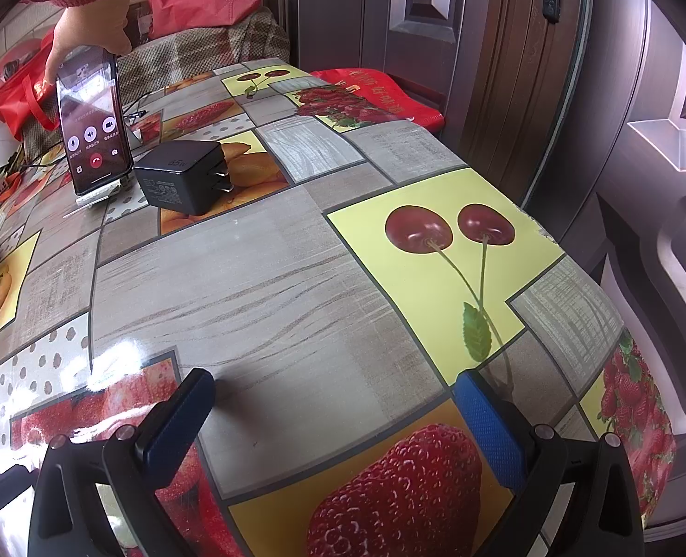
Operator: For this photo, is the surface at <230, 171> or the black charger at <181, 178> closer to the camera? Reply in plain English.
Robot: The black charger at <181, 178>.
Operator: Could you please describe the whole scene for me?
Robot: A table with a colourful fruit-patterned surface fills most of the view, with a black power adapter and a phone propped upright towards the back left, where a hand is touching the phone. Red items and a checked fabric are visible behind the table, and a dark brown panelled door is at the back. Two dark gripper fingers with blue pads reach in from the bottom edge.
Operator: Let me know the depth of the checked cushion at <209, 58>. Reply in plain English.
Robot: Roughly 44.0 cm from the viewpoint.
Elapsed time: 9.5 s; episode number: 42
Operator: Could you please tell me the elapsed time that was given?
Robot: 9.5 s
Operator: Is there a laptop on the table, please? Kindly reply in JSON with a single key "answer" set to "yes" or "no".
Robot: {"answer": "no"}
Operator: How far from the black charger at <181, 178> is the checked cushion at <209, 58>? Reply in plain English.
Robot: Straight line: 55.8 cm.
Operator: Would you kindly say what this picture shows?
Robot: It shows a gripper over a fruit-patterned table that holds a black power adapter and a propped-up phone with a hand touching it.
